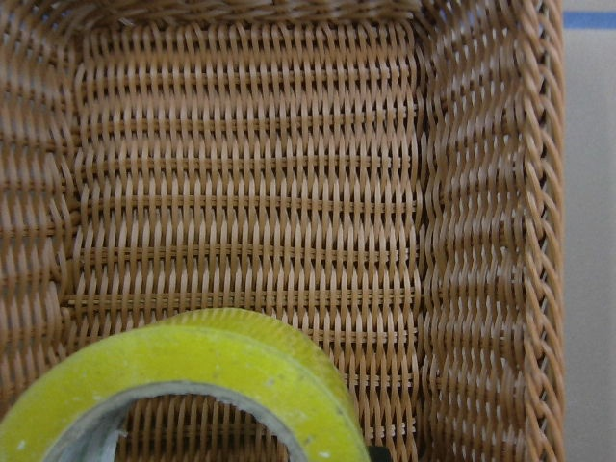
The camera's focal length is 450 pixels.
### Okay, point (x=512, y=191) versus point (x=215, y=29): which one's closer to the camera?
point (x=512, y=191)

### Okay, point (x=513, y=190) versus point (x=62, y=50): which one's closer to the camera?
point (x=513, y=190)

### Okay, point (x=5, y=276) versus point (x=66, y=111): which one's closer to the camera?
point (x=5, y=276)

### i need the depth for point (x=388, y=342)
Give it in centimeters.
~21.8cm

